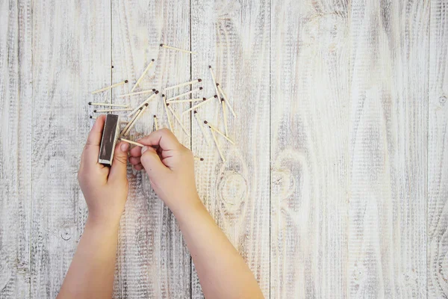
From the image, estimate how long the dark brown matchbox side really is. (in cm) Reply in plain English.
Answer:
5 cm.
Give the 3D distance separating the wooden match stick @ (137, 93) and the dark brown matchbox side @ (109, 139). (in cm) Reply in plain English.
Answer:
Best guess: 6 cm.
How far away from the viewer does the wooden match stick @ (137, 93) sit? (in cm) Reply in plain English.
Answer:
Maybe 65 cm.
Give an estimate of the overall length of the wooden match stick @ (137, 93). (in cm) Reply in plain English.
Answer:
Around 4 cm, longest side.
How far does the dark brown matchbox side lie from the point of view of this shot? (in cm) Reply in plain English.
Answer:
Maybe 61 cm.
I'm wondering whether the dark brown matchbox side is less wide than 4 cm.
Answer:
Yep
